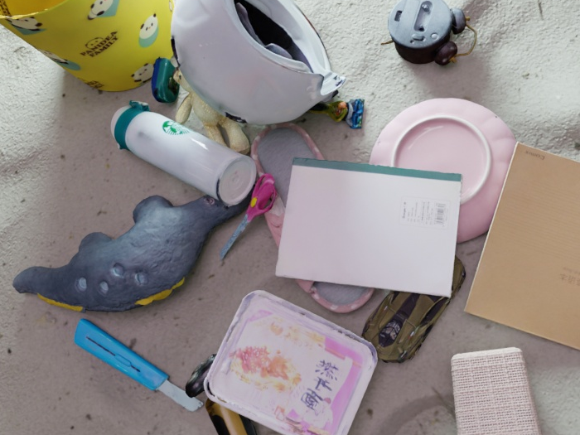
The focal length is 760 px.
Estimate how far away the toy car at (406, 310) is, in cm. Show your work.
Opposite edges: (458, 258), (378, 357)
True size across the line of sight ≈ 15.3 cm
Size in the image = √((458 − 378)² + (357 − 258)²) = 127 px
Depth = focal length × true size / size in the image = 760 × 15.3 / 127 = 91.6 cm
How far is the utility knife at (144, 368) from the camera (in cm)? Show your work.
Opposite edges: (76, 327), (197, 409)
True size across the line of sight ≈ 18.8 cm
Size in the image = √((197 − 76)² + (409 − 327)²) = 146 px
Depth = focal length × true size / size in the image = 760 × 18.8 / 146 = 97.9 cm
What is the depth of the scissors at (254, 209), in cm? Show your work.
Opposite edges: (266, 173), (222, 259)
True size across the line of sight ≈ 12.3 cm
Size in the image = √((266 − 222)² + (259 − 173)²) = 97 px
Depth = focal length × true size / size in the image = 760 × 12.3 / 97 = 96.4 cm
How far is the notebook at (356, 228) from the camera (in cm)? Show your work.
Opposite edges: (284, 217), (457, 236)
True size across the line of sight ≈ 20.8 cm
Size in the image = √((457 − 284)² + (236 − 217)²) = 174 px
Depth = focal length × true size / size in the image = 760 × 20.8 / 174 = 90.9 cm
